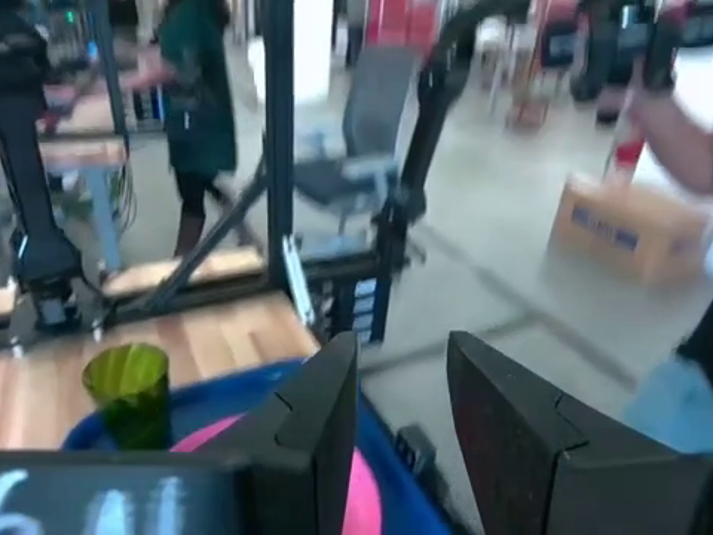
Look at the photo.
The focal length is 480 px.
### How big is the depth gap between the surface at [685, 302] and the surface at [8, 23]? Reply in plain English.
The surface at [685, 302] is 2.07 m farther back.

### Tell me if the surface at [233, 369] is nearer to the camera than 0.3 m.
No

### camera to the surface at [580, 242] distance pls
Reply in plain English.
Around 2.95 m.

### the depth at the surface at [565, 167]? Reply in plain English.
4.40 m from the camera.

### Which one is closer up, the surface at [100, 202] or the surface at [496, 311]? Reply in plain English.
the surface at [100, 202]

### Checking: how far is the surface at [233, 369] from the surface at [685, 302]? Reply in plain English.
Roughly 2.72 m in a straight line.

